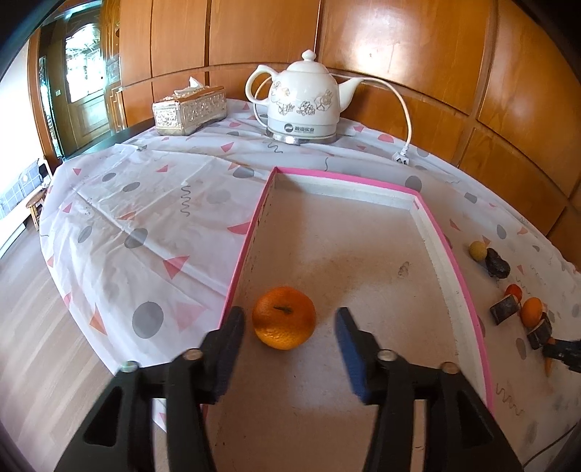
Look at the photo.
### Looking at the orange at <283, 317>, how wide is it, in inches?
Close to 1.4 in.

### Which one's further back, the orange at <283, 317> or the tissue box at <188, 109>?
I'd go with the tissue box.

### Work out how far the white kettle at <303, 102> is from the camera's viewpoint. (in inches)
13.0 in, roughly.

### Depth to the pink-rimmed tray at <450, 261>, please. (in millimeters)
Depth: 170 mm.

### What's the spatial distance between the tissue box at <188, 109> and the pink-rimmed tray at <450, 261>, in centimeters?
It's about 54.9 cm.

